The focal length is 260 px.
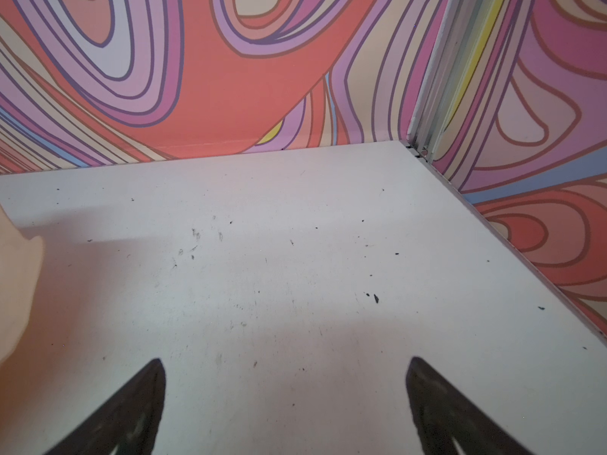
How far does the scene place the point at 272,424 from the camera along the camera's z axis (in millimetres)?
152

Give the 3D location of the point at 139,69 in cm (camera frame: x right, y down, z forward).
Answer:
(-21.8, -19.7, 32.0)

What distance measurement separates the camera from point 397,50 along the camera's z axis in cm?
37.1

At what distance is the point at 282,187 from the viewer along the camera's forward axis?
31.9cm

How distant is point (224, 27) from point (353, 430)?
1.331 ft

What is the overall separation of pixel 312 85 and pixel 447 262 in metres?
0.287

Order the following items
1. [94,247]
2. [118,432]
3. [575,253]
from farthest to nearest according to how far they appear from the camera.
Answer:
[575,253], [94,247], [118,432]

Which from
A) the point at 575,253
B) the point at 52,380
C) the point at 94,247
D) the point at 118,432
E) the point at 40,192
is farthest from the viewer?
the point at 40,192

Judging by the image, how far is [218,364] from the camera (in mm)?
173

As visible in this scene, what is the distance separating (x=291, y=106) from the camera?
0.387 meters

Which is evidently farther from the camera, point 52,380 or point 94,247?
point 94,247

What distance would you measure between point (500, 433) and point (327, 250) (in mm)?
190

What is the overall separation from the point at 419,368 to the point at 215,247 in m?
0.205

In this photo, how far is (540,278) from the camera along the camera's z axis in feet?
0.780

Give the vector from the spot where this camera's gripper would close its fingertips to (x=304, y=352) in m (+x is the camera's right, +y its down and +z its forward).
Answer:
(0.008, 0.033, 0.089)

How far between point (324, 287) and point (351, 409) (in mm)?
83

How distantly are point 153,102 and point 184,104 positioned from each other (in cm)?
4.2

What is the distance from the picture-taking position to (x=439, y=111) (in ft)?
1.356

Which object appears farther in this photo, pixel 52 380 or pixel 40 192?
pixel 40 192

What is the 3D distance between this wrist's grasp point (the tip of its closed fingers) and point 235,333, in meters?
0.107

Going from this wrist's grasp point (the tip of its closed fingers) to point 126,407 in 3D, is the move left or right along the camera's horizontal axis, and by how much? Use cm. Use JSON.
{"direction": "left", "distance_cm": 4.1}

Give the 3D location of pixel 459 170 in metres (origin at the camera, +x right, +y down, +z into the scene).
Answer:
(0.232, -0.080, 0.403)

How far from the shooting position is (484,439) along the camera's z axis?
0.208 feet

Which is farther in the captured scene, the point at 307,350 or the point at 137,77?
the point at 137,77

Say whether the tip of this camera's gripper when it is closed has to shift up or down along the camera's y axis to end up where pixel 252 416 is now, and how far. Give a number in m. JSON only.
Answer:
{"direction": "down", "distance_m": 0.058}

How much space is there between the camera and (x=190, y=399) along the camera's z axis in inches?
6.21

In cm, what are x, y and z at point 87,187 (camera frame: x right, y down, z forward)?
(-28.0, -4.9, 30.7)
